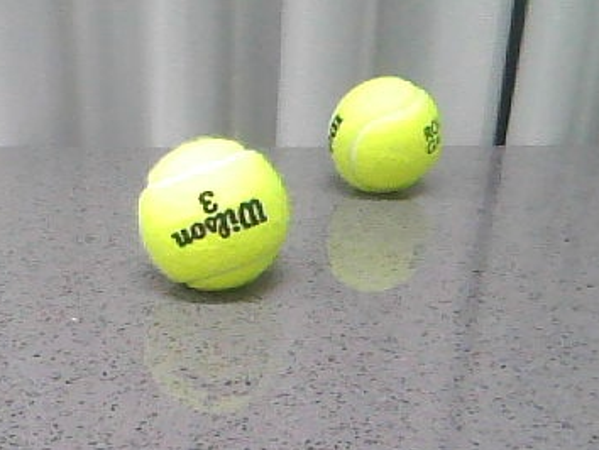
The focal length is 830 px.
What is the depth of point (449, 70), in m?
0.62
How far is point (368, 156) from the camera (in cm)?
50.5
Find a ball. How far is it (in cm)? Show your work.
Position in the image: (214, 215)
Edge pixels: (137, 214), (290, 214)
Size in the image = 290 - 137 = 153 px
True size ~ 7.0 cm
Distance = focal length * true size / size in the image = 830 * 7.0 / 153 = 38.0 cm
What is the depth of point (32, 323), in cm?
37.3
